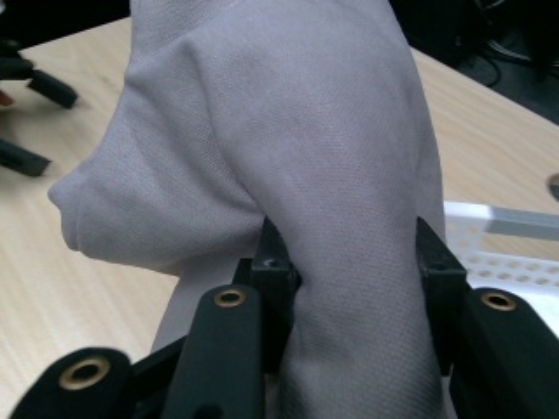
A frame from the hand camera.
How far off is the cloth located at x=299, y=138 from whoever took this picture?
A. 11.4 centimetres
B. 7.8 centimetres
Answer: B. 7.8 centimetres
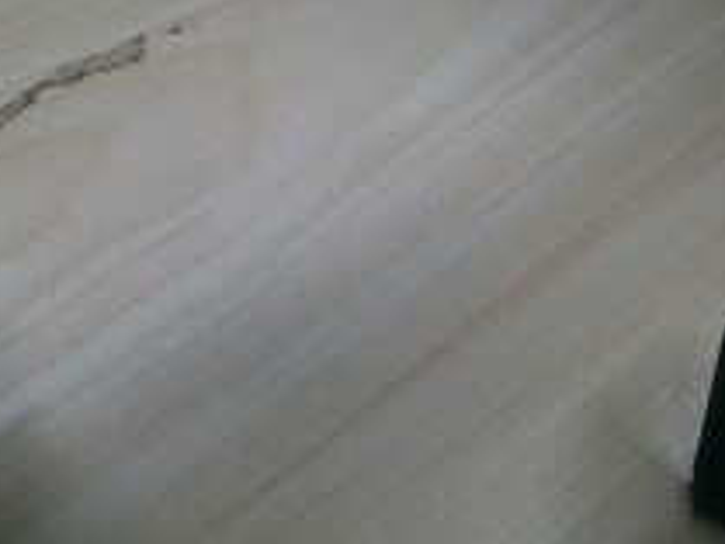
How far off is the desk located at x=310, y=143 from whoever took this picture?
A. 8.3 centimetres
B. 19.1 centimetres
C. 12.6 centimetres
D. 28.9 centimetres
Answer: C. 12.6 centimetres
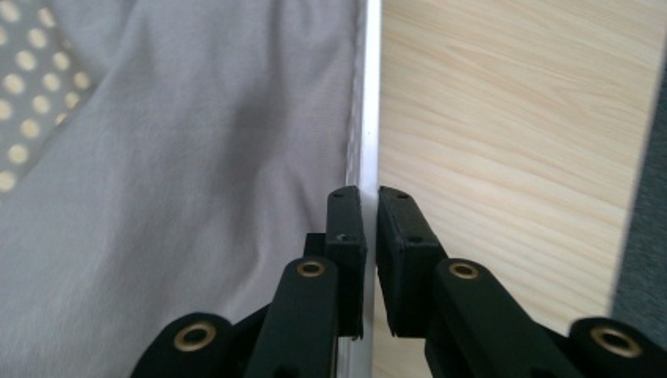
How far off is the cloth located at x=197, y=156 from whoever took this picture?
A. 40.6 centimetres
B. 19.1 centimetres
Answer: B. 19.1 centimetres
